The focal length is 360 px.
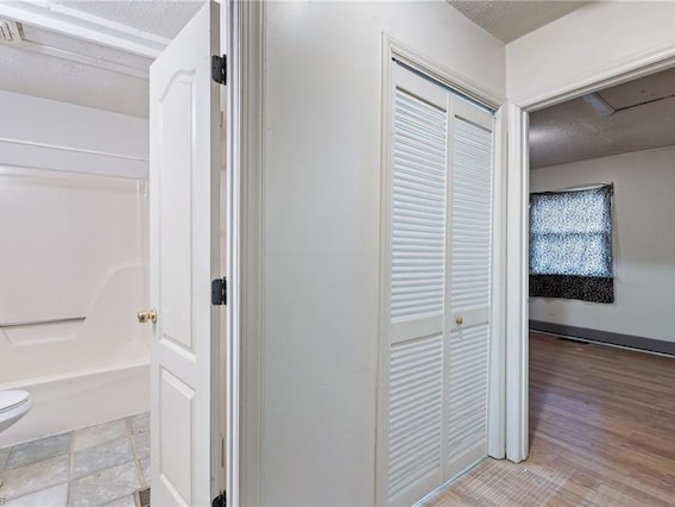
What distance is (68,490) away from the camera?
1772mm

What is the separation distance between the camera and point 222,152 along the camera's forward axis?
1222mm

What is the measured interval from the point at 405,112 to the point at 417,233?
0.53 metres

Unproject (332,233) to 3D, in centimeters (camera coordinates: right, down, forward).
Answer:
(-2, -7, 130)

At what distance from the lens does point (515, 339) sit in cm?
203

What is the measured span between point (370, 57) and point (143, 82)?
1.81 metres

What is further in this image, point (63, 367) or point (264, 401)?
point (63, 367)

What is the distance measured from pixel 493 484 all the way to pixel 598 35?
2.24 metres

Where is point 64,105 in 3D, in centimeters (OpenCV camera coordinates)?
(-205, -111, 269)

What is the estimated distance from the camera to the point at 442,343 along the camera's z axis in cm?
176

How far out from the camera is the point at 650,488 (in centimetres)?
182

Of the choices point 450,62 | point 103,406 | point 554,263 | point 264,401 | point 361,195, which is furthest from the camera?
point 554,263

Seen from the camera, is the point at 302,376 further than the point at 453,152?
No

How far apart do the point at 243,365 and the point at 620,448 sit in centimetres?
242

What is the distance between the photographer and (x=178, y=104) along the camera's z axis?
140cm

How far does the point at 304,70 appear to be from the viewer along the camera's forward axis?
1.24 m

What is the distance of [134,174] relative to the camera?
2982 millimetres

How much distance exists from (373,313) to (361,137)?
2.25ft

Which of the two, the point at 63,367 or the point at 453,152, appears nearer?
the point at 453,152

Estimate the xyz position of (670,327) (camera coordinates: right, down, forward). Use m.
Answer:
(3.79, 0.85, 4.14)

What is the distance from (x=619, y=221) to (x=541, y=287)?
1.28m

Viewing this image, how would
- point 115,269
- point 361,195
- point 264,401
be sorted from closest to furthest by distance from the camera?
point 264,401 → point 361,195 → point 115,269

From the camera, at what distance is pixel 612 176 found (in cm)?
458
